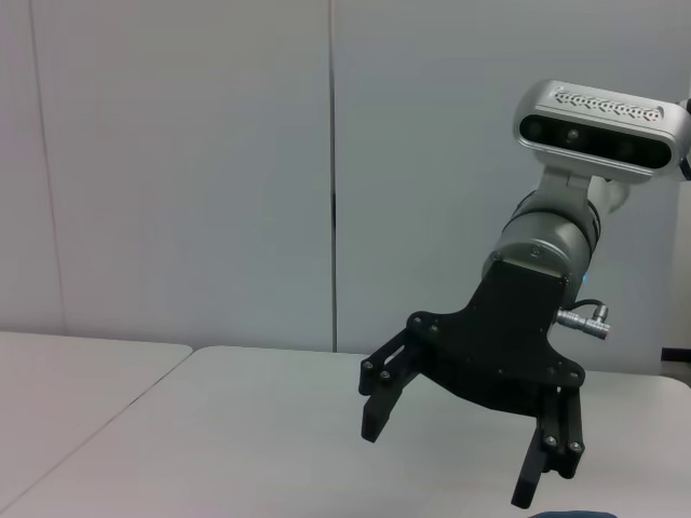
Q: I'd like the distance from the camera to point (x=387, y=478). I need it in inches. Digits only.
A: 21.6
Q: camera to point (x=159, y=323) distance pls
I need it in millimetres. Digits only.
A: 886
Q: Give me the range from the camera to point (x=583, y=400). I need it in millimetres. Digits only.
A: 693
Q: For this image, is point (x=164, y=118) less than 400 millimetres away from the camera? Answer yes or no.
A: No.
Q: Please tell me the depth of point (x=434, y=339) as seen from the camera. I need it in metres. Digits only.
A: 0.372
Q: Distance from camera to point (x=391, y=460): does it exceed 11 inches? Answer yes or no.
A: Yes.
